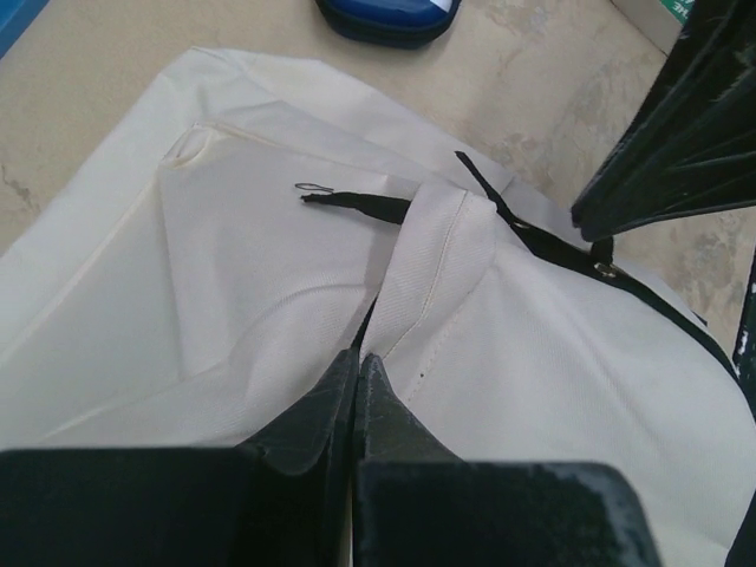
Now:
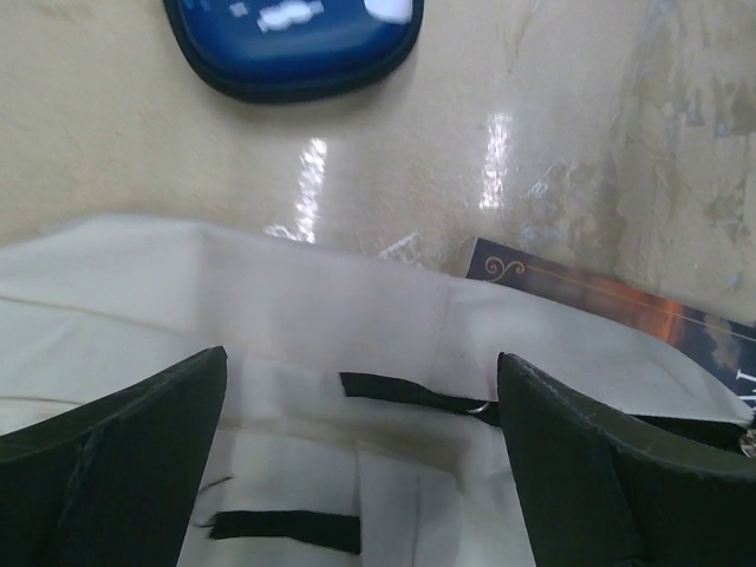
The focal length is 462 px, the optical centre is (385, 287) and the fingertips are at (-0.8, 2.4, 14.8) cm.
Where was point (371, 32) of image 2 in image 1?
[426, 7]
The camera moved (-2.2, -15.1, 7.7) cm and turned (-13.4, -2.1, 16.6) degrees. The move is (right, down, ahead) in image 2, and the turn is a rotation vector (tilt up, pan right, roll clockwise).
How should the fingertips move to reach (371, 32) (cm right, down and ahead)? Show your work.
Match in image 1: (426, 7)
Lens distortion: small
With the camera's turn undone = (426, 7) rotated by (13.4, 2.1, -16.6) degrees = (337, -171)
Shift in y = -171 − 32 = -203 px
Pixels from centre = -171 − 287 = -458 px
Depth = (focal length × move down − pixels from centre × move ahead) / shift = (462 × (-15.1) − (-458) × 7.7) / (-203) = (-6976.2 − (-3526.6)) / (-203) = -3449.6 / (-203) = 17.0 cm
Right of the camera = (x − centre x) × depth / focal length = (371 − 385) × 17.0 / 462 = -0.5 cm
Down from the camera = (y − centre y) × depth / focal length = (32 − 287) × 17.0 / 462 = -9.4 cm
From the fingertips = (right, down, depth) − fingertips = (-0.5, -9.4, 17.0) − (-0.8, 2.4, 14.8) = (0.3, -11.8, 2.2) cm
Would the fingertips close on that exact spot? no
